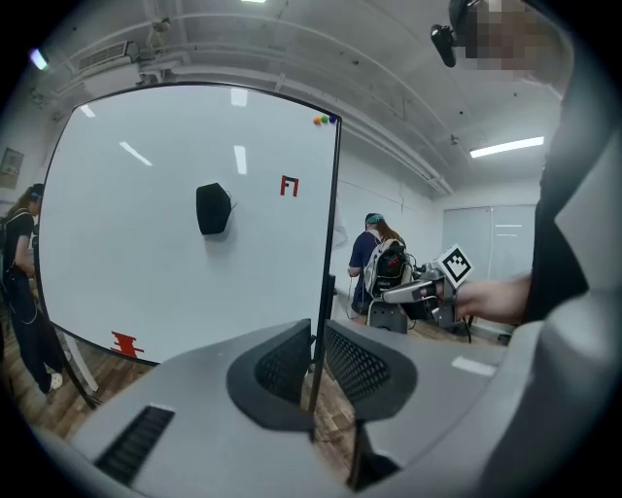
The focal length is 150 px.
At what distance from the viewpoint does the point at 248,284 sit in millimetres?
364

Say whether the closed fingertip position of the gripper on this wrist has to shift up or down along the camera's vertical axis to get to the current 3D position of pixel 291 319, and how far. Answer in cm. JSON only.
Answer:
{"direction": "down", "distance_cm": 16.3}

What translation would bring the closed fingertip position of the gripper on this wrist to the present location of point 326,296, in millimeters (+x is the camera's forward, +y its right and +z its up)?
(342, 35, -100)

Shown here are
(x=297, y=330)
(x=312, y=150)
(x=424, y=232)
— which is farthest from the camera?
(x=424, y=232)

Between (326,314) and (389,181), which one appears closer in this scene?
(326,314)

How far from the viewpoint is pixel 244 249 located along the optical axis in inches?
14.00

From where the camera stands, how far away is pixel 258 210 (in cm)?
36.3

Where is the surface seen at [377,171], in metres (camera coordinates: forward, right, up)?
(2.269, 1.132, 1.334)

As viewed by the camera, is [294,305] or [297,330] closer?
[297,330]

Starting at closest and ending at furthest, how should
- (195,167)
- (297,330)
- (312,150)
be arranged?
(297,330), (195,167), (312,150)

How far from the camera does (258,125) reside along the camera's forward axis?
34.0 centimetres

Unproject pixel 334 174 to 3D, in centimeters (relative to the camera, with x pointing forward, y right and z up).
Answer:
(44.5, 7.2, 23.9)

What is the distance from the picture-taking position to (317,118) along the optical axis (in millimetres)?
405

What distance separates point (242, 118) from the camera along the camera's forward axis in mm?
319

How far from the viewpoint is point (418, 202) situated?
2.742 m

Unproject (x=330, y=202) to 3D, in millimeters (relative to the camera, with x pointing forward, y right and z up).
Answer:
(445, 57, 142)

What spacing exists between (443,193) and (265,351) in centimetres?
417.9

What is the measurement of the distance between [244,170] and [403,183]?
3.185 metres

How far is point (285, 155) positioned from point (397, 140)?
2.163 meters

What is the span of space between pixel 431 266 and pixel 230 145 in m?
0.582

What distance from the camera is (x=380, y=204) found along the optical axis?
2310 mm

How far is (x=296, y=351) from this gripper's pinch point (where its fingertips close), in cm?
3.4

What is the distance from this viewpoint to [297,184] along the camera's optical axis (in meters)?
0.401

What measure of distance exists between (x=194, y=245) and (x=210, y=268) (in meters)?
0.070

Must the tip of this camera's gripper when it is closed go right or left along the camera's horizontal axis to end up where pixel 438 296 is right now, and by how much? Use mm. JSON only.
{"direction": "right", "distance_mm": 244}

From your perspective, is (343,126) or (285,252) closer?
(285,252)

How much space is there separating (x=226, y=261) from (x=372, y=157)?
278.8 centimetres
